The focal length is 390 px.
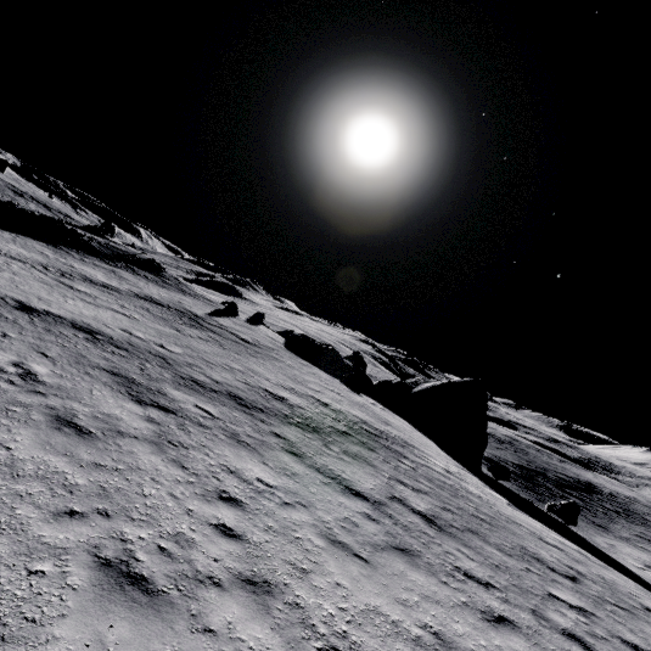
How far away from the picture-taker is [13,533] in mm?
4948

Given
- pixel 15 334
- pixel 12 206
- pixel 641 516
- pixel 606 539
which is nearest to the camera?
pixel 15 334

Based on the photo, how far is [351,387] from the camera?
32841 millimetres

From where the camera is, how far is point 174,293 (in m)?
36.7

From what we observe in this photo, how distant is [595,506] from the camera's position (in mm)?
52487

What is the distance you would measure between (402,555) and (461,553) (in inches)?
91.4

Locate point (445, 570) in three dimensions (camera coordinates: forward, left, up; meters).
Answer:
(8.55, -2.67, -5.37)

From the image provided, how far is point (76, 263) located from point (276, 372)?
19.8 meters

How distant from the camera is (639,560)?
39703mm

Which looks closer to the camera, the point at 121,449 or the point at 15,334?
the point at 121,449

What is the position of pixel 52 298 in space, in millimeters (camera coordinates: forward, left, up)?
(17356, 11700, 1155)

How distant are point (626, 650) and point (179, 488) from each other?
1013cm

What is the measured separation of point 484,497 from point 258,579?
1354 centimetres

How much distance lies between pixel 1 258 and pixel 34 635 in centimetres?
2309

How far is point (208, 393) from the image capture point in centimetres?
1374

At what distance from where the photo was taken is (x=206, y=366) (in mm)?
17202

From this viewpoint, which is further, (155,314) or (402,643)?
(155,314)

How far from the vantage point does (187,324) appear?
1010 inches

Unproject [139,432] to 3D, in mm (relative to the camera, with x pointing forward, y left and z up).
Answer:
(8816, 4061, -2353)

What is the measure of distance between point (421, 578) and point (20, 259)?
26042mm

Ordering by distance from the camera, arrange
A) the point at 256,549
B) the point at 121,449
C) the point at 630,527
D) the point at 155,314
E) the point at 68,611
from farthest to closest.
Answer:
the point at 630,527, the point at 155,314, the point at 121,449, the point at 256,549, the point at 68,611

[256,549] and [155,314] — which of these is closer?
[256,549]

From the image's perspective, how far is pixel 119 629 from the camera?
432cm
